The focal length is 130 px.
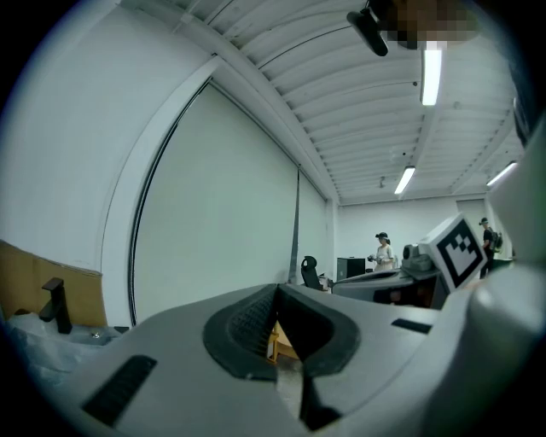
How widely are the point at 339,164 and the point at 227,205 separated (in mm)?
2608

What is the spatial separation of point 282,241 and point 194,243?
3.697 ft

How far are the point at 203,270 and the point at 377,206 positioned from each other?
186.64 inches

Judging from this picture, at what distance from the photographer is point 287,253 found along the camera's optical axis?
175.1cm

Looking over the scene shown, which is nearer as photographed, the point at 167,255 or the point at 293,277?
the point at 167,255

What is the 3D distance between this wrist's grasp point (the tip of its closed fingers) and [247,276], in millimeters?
1141

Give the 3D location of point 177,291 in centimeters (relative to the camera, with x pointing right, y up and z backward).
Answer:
(-57.3, -42.7, -60.5)

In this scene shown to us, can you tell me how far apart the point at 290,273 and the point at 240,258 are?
103.8cm

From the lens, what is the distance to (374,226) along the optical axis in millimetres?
3360

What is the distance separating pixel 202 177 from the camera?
828 millimetres

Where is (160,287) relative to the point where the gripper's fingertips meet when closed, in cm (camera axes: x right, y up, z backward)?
(-63.0, -32.0, -42.0)

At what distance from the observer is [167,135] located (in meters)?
0.582

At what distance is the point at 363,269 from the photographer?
2.007 meters

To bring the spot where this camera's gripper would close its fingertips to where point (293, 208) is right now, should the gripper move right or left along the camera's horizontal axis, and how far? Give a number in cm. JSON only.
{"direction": "right", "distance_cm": 31.6}

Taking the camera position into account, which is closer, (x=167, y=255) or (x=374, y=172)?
(x=167, y=255)

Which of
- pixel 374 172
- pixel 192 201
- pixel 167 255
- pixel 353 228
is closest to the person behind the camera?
pixel 167 255

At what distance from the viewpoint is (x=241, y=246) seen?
1.085 meters

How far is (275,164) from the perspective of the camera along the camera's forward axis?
64.28 inches

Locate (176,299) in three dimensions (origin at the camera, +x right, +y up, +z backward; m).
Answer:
(-0.578, -0.473, -0.588)

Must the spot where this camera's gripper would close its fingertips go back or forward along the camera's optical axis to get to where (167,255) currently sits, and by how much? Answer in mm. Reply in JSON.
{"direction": "forward", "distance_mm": 488}

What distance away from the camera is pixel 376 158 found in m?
2.032

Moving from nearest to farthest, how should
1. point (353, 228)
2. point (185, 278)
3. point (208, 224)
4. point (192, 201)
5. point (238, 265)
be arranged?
point (185, 278)
point (192, 201)
point (208, 224)
point (238, 265)
point (353, 228)

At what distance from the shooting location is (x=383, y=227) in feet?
10.486

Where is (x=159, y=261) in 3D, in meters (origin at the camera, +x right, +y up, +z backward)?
(-0.624, -0.228, -0.551)

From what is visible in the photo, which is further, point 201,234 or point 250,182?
point 250,182

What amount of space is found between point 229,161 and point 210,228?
59.2 centimetres

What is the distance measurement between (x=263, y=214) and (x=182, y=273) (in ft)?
3.025
